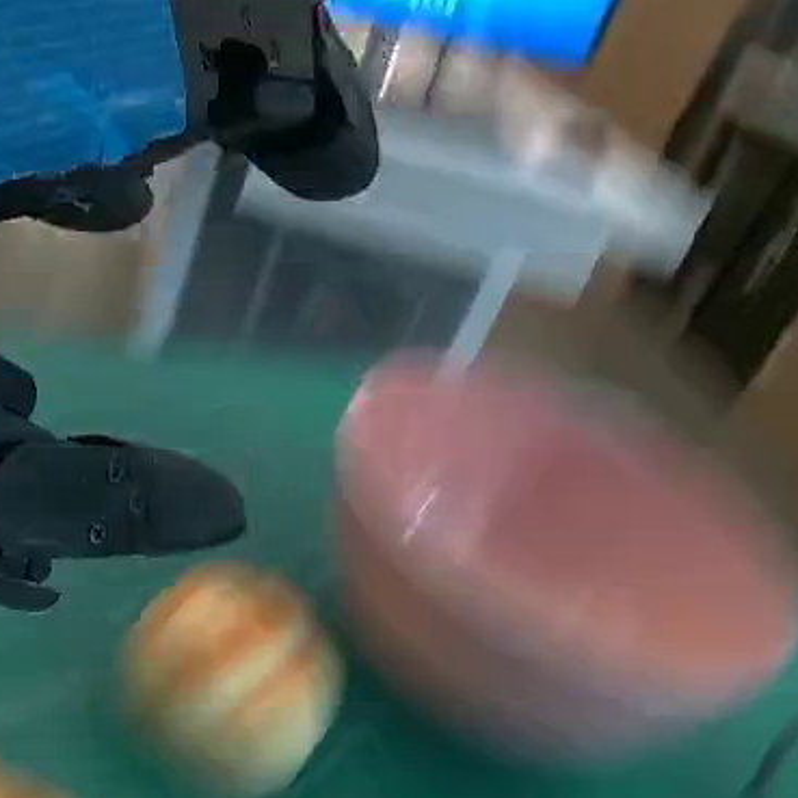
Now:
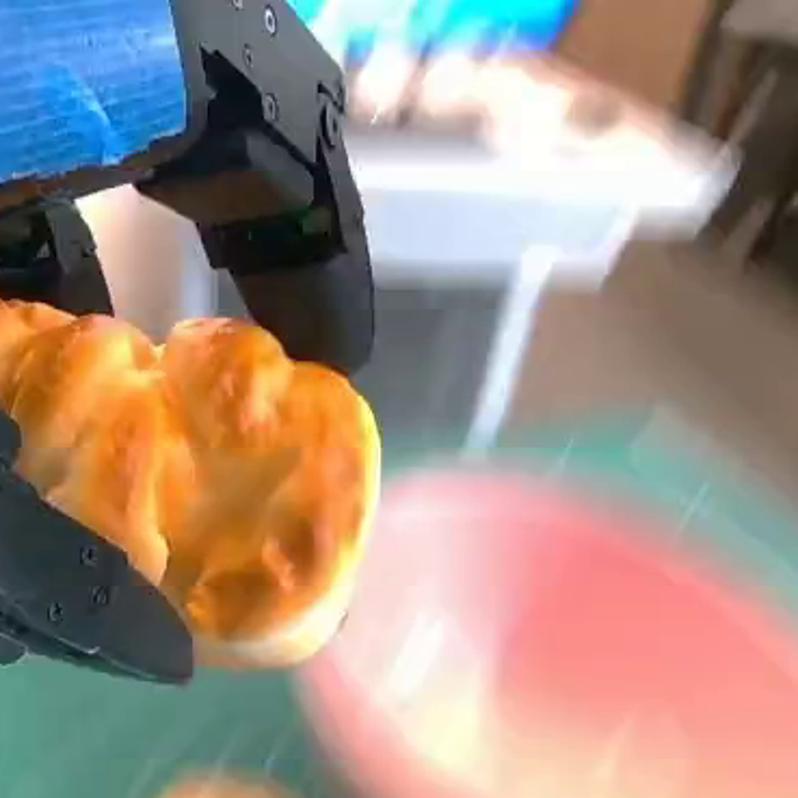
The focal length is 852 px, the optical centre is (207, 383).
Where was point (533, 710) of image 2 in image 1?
[522, 572]
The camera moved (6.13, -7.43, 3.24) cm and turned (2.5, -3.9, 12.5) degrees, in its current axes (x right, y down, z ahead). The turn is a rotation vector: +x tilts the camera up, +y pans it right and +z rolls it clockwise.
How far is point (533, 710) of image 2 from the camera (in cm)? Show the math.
Match in image 1: (522, 572)
Lens distortion: small
Without the rotation = (522, 572) rotated by (-2.5, 3.9, -12.5) degrees = (632, 535)
Parallax in y = 535 - 710 = -175 px
Pixels from centre = 535 - 383 = 152 px
Depth = (focal length * move down - pixels from centre * move ahead) / parallax = (852 * (-7.43) - 152 * 3.24) / (-175) = (-6330.36 - 492.48) / (-175) = -6822.84 / (-175) = 39.0 cm
